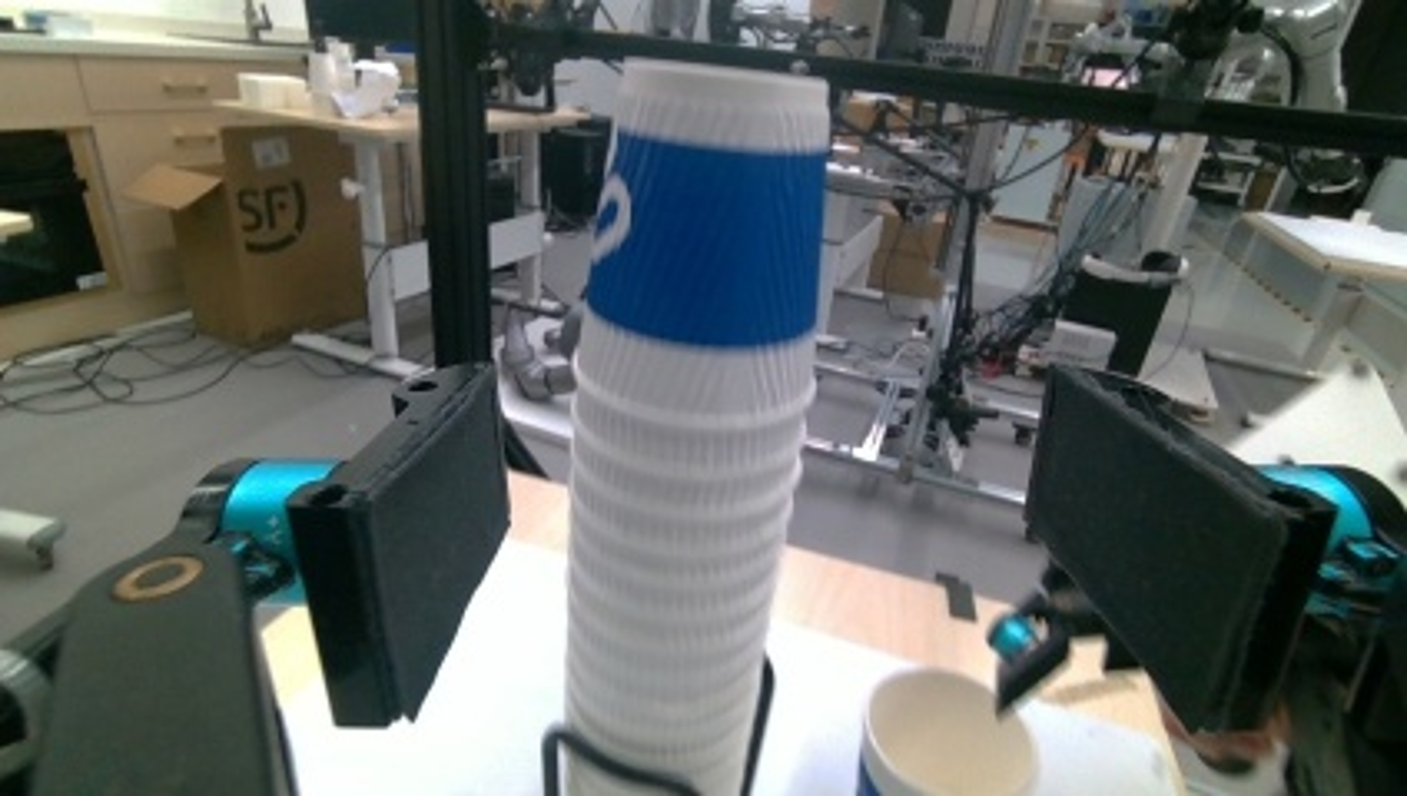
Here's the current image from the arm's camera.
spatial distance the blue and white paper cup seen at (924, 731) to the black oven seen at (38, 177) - 2679mm
